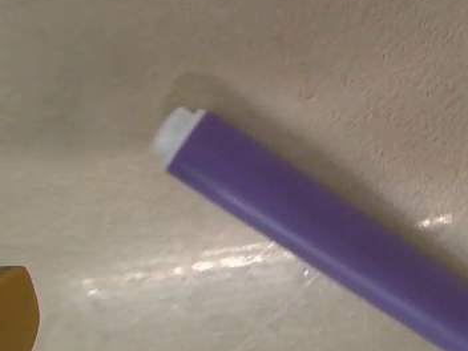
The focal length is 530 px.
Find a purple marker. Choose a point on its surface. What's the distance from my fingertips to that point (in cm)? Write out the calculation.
Where the fingertips would meet: at (298, 293), depth ≈ 9.4 cm
Purple marker: at (358, 254), depth ≈ 10.8 cm
Forward = object depth − fingertip depth = 10.8 − 9.4 = 1.4 cm
Right of the fingertips ≈ 1.2 cm
Down from the fingertips ≈ -0.3 cm
Distance = √(forward² + right² + down²) = √(1.4² + 1.2² + (-0.3)²) = 1.9 cm
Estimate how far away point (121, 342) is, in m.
0.135
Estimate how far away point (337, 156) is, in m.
0.115
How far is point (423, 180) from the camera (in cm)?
11.5
